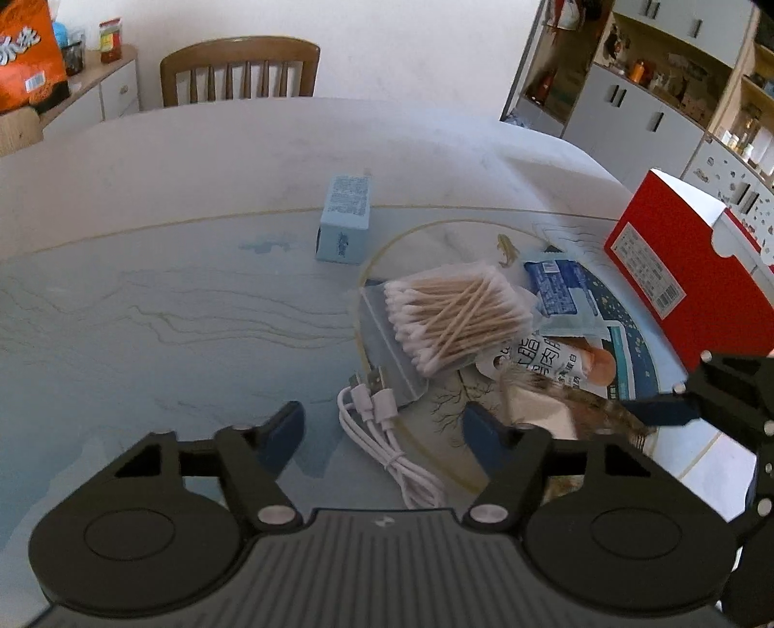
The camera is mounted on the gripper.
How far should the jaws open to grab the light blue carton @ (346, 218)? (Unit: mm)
31 mm
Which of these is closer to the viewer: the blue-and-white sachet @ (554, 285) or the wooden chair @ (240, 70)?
The blue-and-white sachet
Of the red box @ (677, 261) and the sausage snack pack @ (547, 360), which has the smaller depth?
The sausage snack pack
